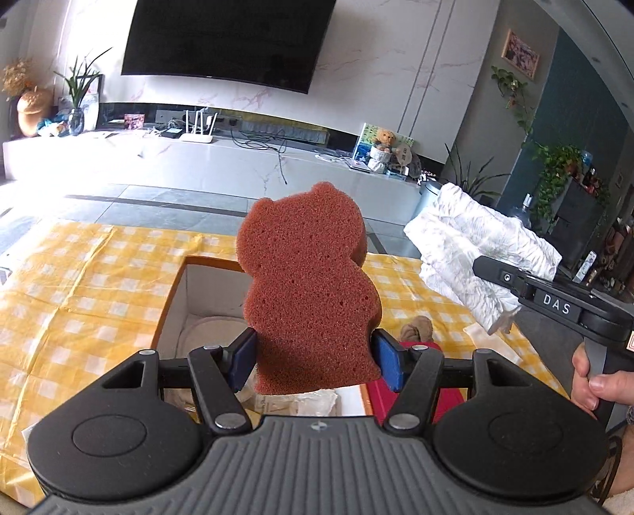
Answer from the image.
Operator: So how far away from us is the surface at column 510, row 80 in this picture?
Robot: Estimated at 165.8 cm.
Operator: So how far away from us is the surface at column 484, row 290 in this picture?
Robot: Estimated at 20.7 cm.
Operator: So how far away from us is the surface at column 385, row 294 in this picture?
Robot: Estimated at 59.8 cm.
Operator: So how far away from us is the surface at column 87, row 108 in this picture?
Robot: Estimated at 129.3 cm.
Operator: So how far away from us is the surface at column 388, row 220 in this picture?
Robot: Estimated at 199.7 cm.
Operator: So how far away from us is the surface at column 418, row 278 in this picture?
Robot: Estimated at 68.7 cm.
